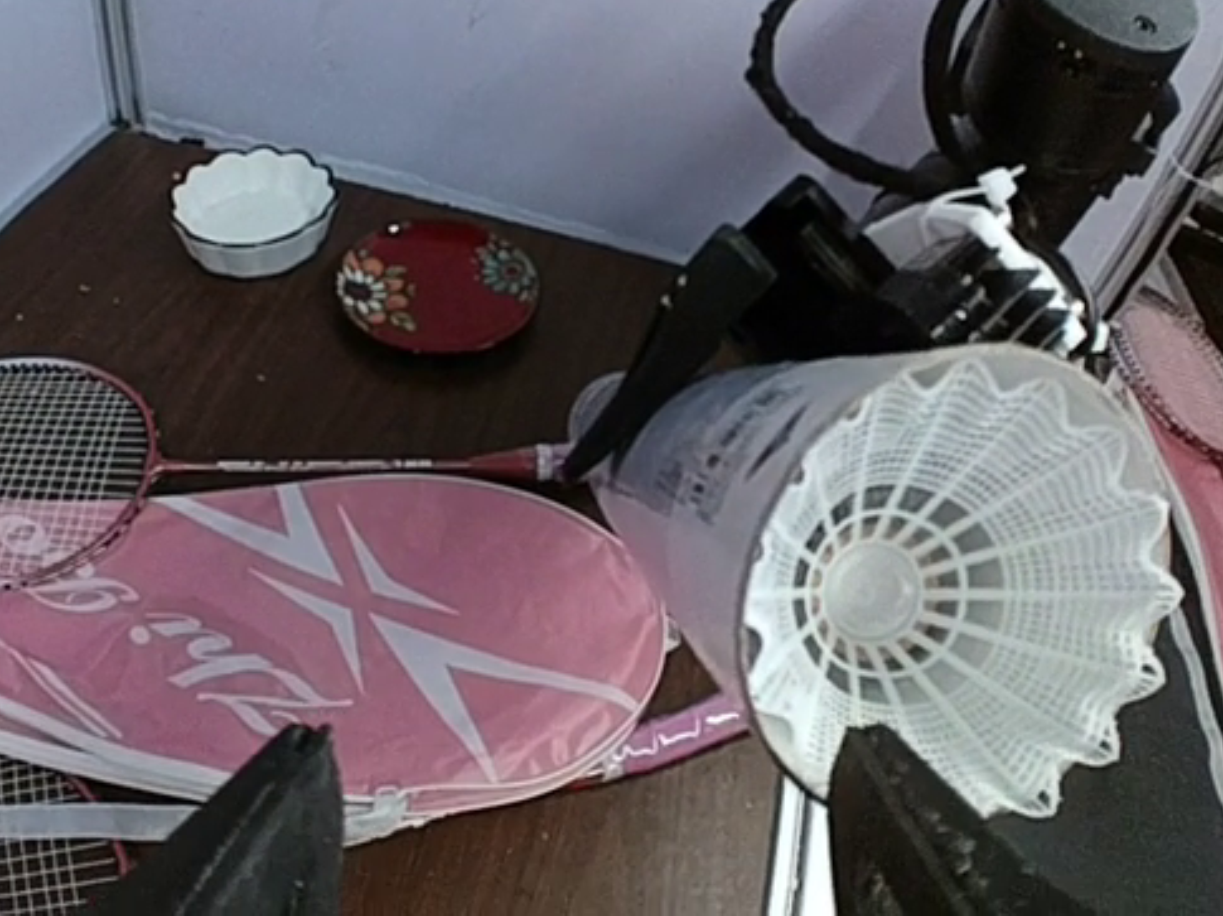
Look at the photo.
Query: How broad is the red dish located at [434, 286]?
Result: Approximately 15.6 centimetres.
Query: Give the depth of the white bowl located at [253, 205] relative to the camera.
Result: Approximately 66.9 centimetres.
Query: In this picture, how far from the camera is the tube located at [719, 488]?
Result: Approximately 11.3 centimetres.
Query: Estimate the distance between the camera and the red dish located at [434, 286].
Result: Approximately 66.0 centimetres.
